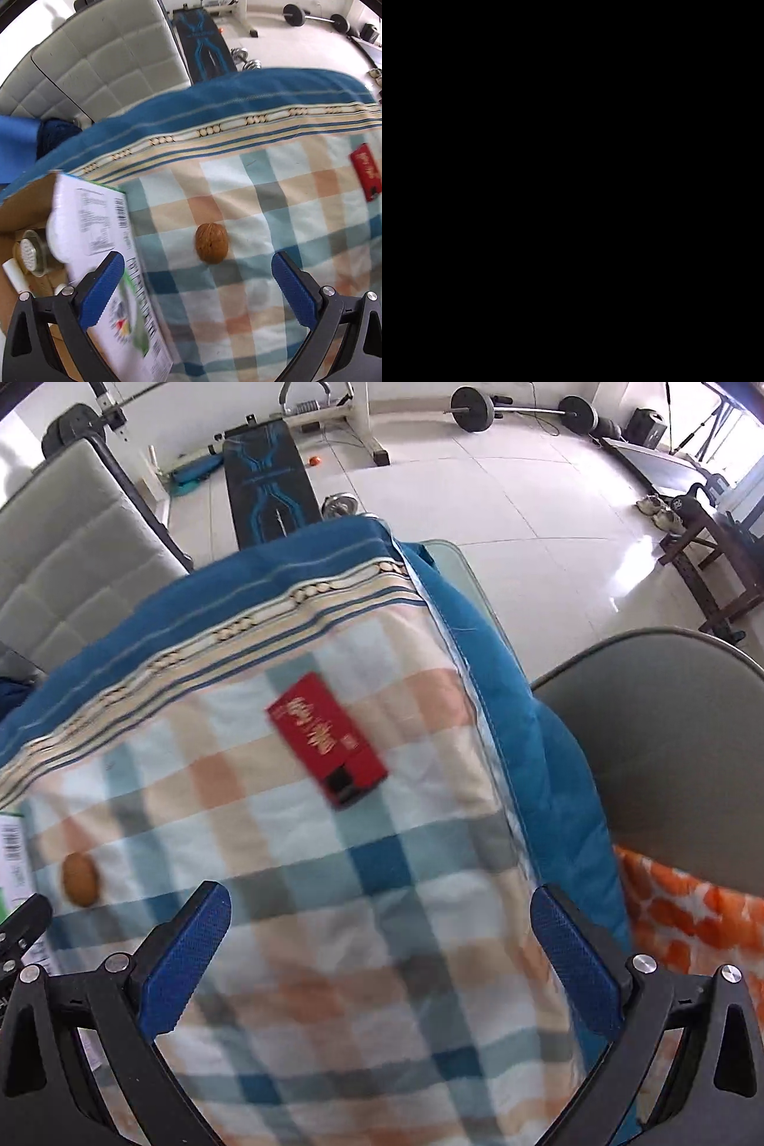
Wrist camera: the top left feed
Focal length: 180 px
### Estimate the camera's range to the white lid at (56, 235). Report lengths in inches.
3.3 in

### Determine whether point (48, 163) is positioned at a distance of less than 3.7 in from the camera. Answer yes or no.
no

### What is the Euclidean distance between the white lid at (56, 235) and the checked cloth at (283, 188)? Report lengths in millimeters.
197 mm

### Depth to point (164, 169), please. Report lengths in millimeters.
190 mm

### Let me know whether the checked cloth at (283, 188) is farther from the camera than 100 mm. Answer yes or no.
yes

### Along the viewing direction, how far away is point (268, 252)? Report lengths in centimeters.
16.6 cm

